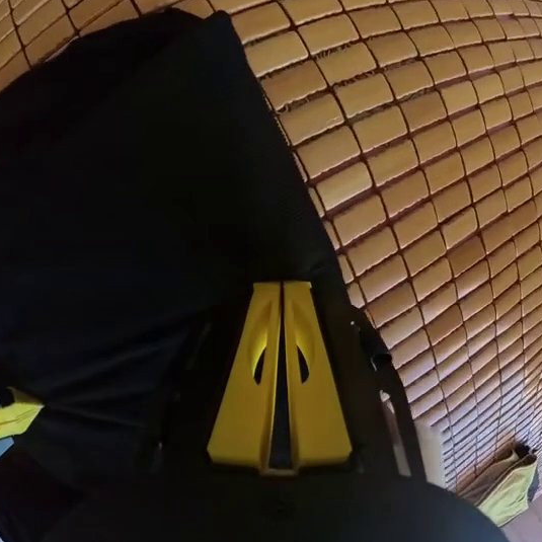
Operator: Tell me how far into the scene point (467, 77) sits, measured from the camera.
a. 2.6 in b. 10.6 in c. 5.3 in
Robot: c
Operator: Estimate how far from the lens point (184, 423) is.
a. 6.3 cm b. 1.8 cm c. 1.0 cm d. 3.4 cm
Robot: a
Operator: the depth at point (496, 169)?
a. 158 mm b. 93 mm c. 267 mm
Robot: a
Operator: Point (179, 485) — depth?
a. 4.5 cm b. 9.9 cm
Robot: a
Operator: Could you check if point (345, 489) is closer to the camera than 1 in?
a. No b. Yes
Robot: a
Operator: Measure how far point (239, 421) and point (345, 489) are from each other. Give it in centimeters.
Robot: 3.0 cm
